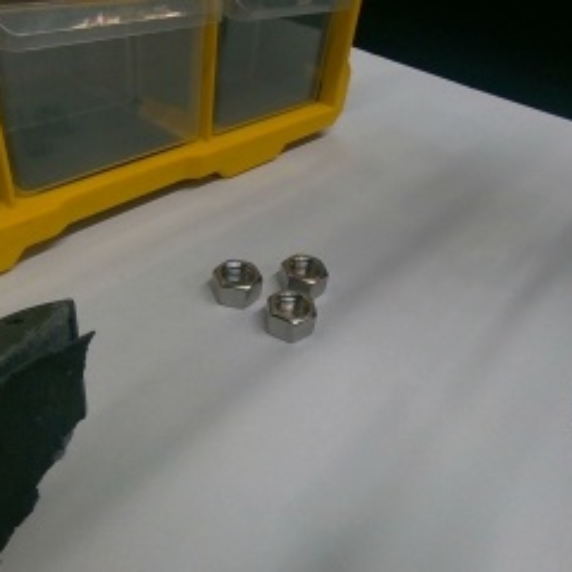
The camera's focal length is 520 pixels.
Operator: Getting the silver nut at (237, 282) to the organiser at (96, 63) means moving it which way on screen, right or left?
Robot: left
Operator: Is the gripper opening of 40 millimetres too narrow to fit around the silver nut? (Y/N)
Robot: N
